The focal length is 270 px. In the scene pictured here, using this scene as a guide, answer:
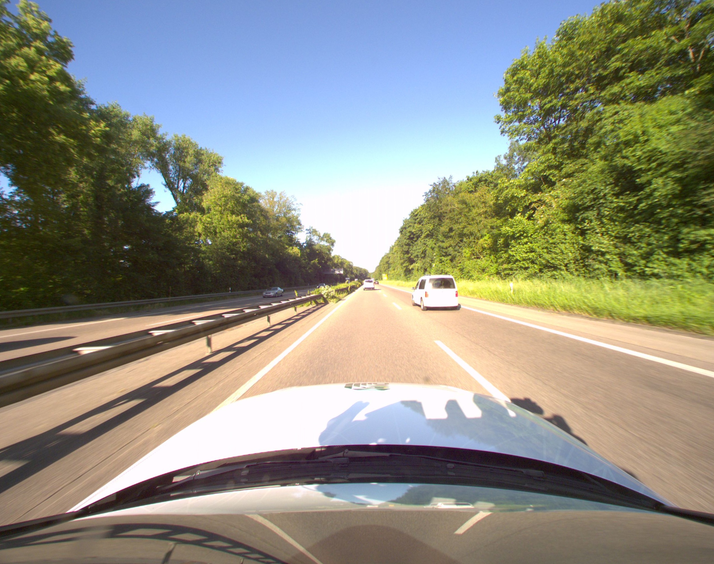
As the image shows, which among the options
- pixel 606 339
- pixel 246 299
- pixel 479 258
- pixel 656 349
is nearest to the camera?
pixel 656 349

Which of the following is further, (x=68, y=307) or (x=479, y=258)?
(x=479, y=258)

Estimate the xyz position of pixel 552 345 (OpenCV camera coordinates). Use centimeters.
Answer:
(441, 141, 600)

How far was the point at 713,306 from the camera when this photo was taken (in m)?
7.25

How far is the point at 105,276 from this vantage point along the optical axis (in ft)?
64.2

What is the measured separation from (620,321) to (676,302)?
1.59 metres

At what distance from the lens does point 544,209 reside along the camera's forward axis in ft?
64.6

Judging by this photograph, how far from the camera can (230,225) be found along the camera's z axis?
1561 inches

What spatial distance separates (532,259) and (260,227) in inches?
1571

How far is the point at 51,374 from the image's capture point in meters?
3.21

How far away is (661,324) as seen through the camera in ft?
25.0

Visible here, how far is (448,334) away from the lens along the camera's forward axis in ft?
24.5

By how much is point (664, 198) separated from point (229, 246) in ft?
127

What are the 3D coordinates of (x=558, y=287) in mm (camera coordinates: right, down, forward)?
(10074, 262, 13297)

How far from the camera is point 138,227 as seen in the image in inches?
791

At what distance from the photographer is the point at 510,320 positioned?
9.78 m

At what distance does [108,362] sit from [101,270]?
21062 millimetres

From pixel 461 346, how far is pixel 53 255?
23396mm

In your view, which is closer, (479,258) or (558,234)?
(558,234)

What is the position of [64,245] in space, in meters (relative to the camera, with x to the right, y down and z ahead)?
(-17.43, -2.13, 16.62)

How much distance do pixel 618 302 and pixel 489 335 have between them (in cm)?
652

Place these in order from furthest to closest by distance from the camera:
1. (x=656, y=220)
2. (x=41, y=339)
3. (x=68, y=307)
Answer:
(x=68, y=307) → (x=656, y=220) → (x=41, y=339)
